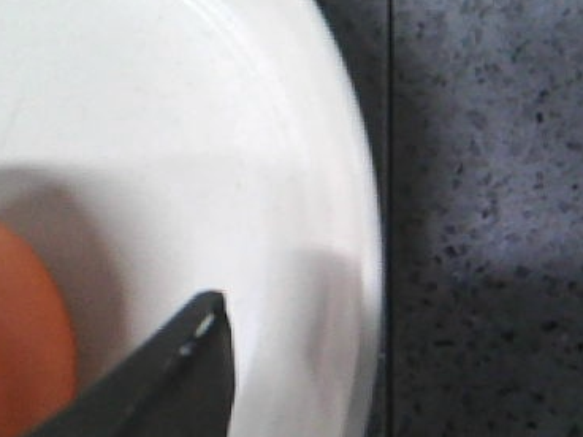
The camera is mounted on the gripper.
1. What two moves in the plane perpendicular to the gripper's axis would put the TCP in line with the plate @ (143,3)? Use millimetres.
Left: 60 mm / up: 37 mm
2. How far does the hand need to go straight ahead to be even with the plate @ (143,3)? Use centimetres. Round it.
7 cm
